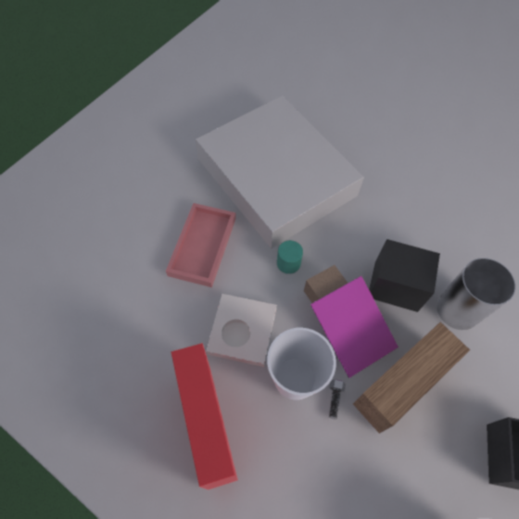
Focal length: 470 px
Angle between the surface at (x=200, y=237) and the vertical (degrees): 90
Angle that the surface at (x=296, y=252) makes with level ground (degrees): 1
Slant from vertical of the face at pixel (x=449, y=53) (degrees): 90
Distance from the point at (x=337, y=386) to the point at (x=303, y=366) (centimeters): 5.5
